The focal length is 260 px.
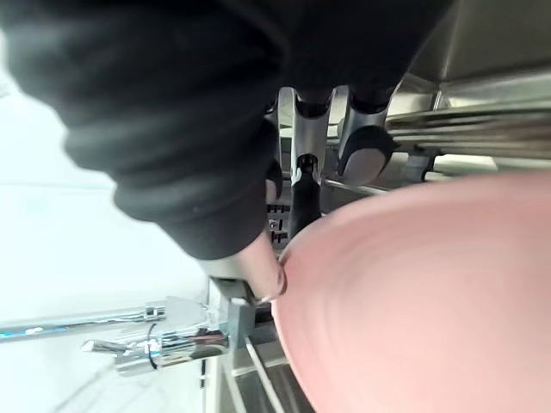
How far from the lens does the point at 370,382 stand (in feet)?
0.542

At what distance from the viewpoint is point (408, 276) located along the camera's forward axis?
0.130 metres

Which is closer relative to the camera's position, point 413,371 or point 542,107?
point 542,107

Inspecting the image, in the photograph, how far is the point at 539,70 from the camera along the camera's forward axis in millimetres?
102

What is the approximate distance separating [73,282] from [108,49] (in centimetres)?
39.6

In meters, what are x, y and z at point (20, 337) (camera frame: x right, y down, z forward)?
(-0.320, 0.155, 0.325)

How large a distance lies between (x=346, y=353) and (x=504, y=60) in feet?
0.557

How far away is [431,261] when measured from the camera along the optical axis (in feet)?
0.389

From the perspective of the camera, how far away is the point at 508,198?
0.073 metres

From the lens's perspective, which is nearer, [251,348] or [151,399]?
[251,348]

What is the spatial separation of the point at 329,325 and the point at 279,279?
7.5cm

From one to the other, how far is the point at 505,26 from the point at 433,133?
0.152 ft

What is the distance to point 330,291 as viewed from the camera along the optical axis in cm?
14.3

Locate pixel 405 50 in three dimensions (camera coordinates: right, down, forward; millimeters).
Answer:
(32, -40, 61)

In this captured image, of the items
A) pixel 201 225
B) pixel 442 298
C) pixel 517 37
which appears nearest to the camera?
pixel 201 225

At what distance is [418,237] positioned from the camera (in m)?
0.109

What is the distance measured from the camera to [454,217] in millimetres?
92

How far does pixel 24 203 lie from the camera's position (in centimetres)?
29.8

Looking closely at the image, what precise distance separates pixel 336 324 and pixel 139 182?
0.143m

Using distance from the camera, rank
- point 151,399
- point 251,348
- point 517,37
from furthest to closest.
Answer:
1. point 151,399
2. point 251,348
3. point 517,37

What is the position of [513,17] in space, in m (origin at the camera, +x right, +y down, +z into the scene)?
(0.087, -0.072, 0.089)

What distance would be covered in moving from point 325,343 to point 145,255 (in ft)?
0.961
